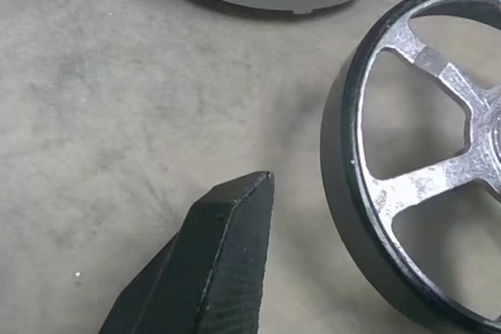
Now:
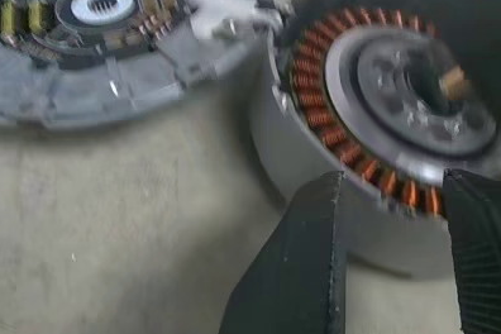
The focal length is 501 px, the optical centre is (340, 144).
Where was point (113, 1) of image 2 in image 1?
out of view
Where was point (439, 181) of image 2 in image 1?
out of view
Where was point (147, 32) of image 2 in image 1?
out of view
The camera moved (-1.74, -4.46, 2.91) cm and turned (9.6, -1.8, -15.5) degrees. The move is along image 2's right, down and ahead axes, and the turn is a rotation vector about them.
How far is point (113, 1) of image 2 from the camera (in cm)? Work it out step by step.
In image 1: out of view, so can't triangulate
Depth by eye ≈ 12.5 cm
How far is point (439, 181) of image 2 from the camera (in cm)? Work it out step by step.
In image 1: out of view, so can't triangulate
Depth by eye ≈ 11.1 cm
